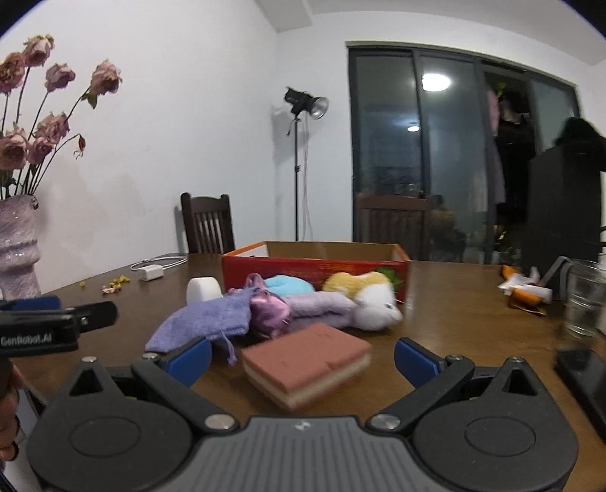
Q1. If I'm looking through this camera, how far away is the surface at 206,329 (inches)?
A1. 10.8 in

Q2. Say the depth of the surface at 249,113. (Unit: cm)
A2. 156.8 cm

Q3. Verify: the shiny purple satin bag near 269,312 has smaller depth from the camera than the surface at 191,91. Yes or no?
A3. yes

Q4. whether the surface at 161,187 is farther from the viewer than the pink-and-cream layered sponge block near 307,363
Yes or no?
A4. yes

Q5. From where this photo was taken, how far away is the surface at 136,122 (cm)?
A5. 73.9 cm

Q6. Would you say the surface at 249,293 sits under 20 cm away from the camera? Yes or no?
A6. no

